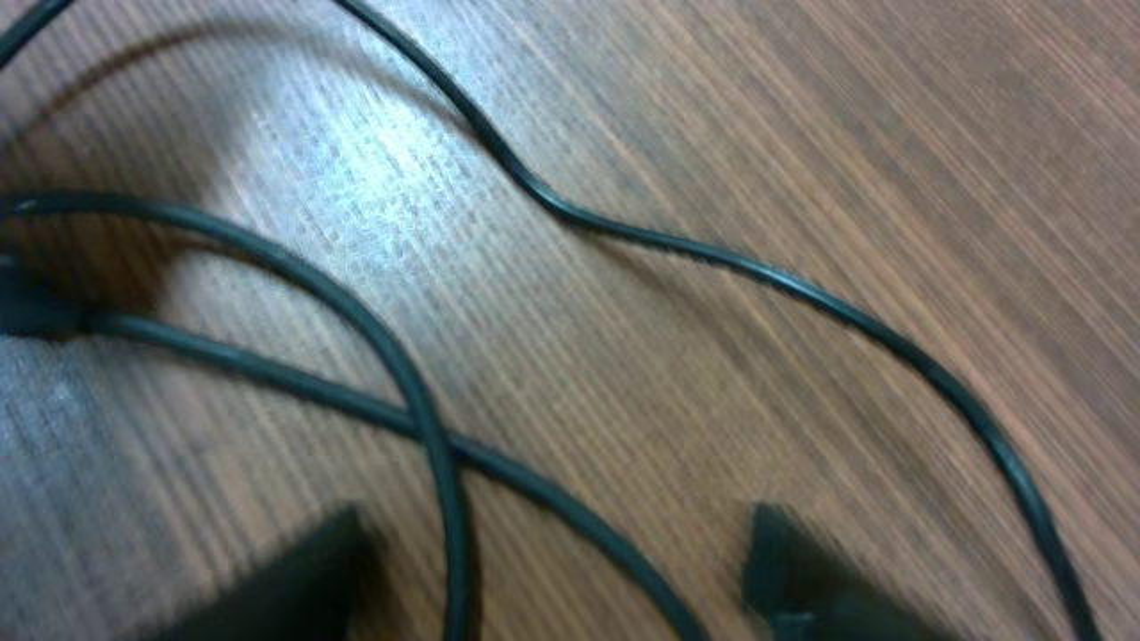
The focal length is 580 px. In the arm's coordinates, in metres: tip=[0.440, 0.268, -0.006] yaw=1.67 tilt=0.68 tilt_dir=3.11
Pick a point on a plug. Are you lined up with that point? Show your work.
Plug: pixel (41, 314)
Where the gripper would land if lowered straight down: (559, 527)
Gap right in the image ≈ -0.094 m
Gap up in the image ≈ 0.036 m
Image right, in the arm's axes = (cos(yaw), sin(yaw)) = (cos(1.67), sin(1.67)) = (-0.099, 0.995)
Image up, in the arm's axes = (-sin(yaw), cos(yaw)) = (-0.995, -0.099)
Move = gap right · image right + gap up · image up = -0.094 · (-0.099, 0.995) + 0.036 · (-0.995, -0.099) = (-0.027, -0.097) m
Goal = tip + move = (0.440, 0.268) + (-0.027, -0.097) = (0.413, 0.171) m
Length of the move = √((-0.027)² + (-0.097)²) = 0.101 m
Lined up (within 0.02 m)? 0.101 ≥ 0.02, so no
